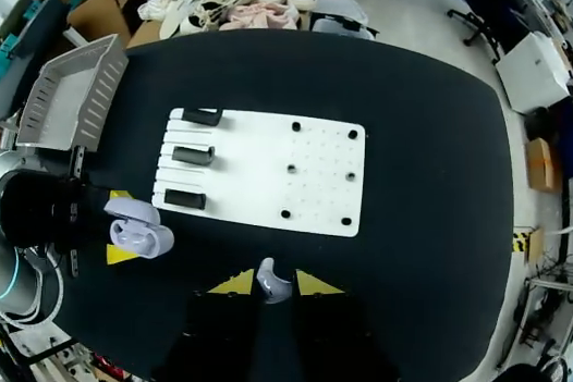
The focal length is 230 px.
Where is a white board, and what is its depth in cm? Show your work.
Location: (251, 184)
Endpoints: (254, 225), (267, 113)
Span in the image = √((267 - 254)² + (225 - 113)²) = 113 px
Physical span ≈ 15.7 cm
Distance from the camera = focal length · physical span / span in the image = 230 · 15.7 / 113 = 32.0 cm
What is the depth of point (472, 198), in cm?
29.2
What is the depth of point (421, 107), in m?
0.318
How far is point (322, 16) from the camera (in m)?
1.055
